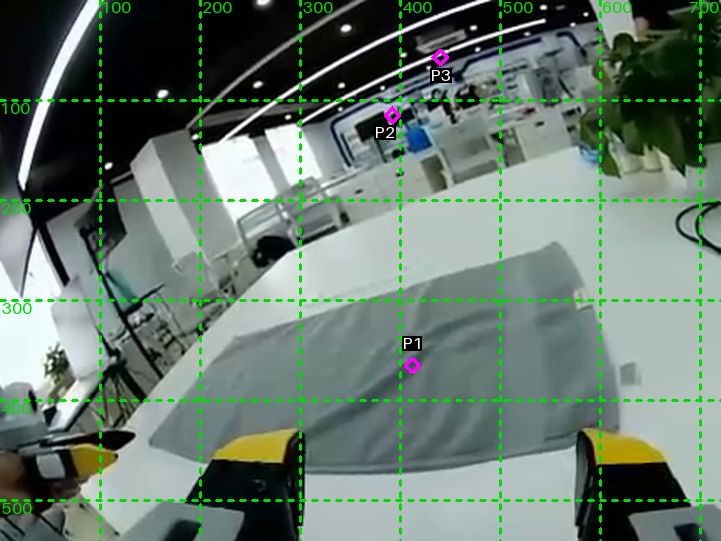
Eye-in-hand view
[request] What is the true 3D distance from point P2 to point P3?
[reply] 4.8 feet
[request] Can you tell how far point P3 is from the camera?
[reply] 18.0 feet
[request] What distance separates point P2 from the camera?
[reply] 19.1 feet
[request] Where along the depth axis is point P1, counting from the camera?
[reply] 1.3 feet
